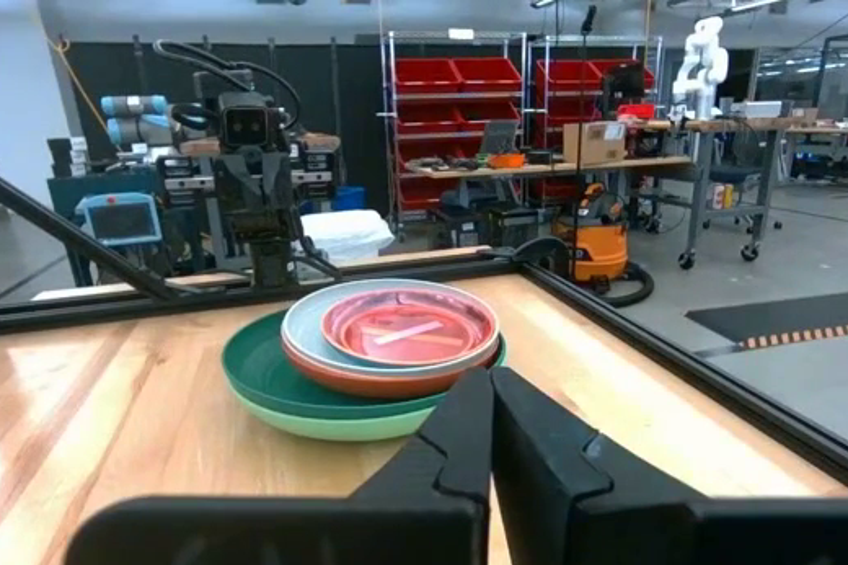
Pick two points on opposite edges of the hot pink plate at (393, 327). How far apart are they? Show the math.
Real size ≈ 15.5 cm
Opposite edges: (322, 327), (494, 327)
Size in the image = 494 - 322 = 172 px
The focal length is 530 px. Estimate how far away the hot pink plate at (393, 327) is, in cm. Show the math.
Depth = focal length * real size / size in the image = 530 * 15.5 / 172 = 47.8 cm
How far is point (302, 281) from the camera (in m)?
0.738
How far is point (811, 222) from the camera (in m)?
4.714
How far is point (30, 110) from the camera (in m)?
4.028
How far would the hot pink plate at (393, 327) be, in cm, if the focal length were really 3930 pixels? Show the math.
Depth = focal length * real size / size in the image = 3930 * 15.5 / 172 = 354.2 cm
